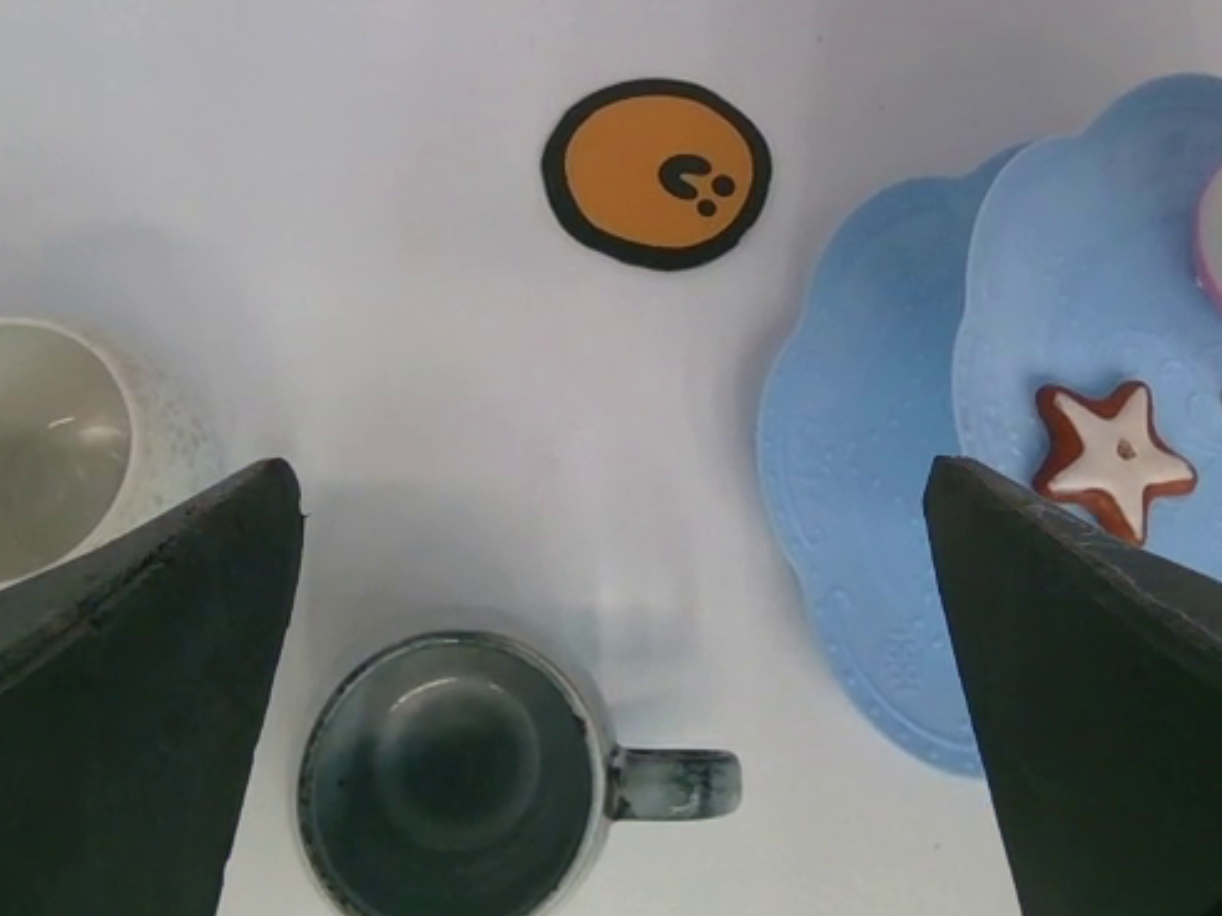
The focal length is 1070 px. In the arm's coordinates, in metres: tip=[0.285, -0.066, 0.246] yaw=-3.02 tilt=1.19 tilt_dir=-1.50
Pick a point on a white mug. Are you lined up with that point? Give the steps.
White mug: pixel (23, 444)
Where the gripper would land, going straight down: (528, 611)
Error right in the image ≈ -0.167 m
Error up in the image ≈ 0.052 m
Image right, in the arm's axes = (cos(yaw), sin(yaw)) = (cos(-3.02), sin(-3.02)) = (-0.993, -0.121)
Image up, in the arm's axes = (-sin(yaw), cos(yaw)) = (0.121, -0.993)
Move = error right × image right + error up × image up = -0.167 × (-0.993, -0.121) + 0.052 × (0.121, -0.993) = (0.172, -0.031) m
Target = tip + move = (0.285, -0.066) + (0.172, -0.031) = (0.457, -0.097) m
Distance to move = √(0.172² + (-0.031)²) = 0.175 m
Lined up (within 0.02 m)? 0.175 ≥ 0.02, so no
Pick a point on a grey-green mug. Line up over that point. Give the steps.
Grey-green mug: pixel (469, 780)
Where the gripper would land, going straight down: (528, 611)
Error right in the image ≈ -0.018 m
Error up in the image ≈ -0.054 m
Image right, in the arm's axes = (cos(yaw), sin(yaw)) = (cos(-3.02), sin(-3.02)) = (-0.993, -0.121)
Image up, in the arm's axes = (-sin(yaw), cos(yaw)) = (0.121, -0.993)
Move = error right × image right + error up × image up = -0.018 × (-0.993, -0.121) + (-0.054) × (0.121, -0.993) = (0.011, 0.056) m
Target = tip + move = (0.285, -0.066) + (0.011, 0.056) = (0.296, -0.010) m
Distance to move = √(0.011² + 0.056²) = 0.057 m
Lined up before the move (within 0.02 m)? 0.057 ≥ 0.02, so no
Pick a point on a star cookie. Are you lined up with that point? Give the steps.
Star cookie: pixel (1113, 469)
Where the gripper would land, going straight down: (528, 611)
Error right in the image ≈ 0.155 m
Error up in the image ≈ 0.031 m
Image right, in the arm's axes = (cos(yaw), sin(yaw)) = (cos(-3.02), sin(-3.02)) = (-0.993, -0.121)
Image up, in the arm's axes = (-sin(yaw), cos(yaw)) = (0.121, -0.993)
Move = error right × image right + error up × image up = 0.155 × (-0.993, -0.121) + 0.031 × (0.121, -0.993) = (-0.150, -0.050) m
Target = tip + move = (0.285, -0.066) + (-0.150, -0.050) = (0.135, -0.116) m
Distance to move = √((-0.150)² + (-0.050)²) = 0.158 m
Lined up (within 0.02 m)? 0.158 ≥ 0.02, so no
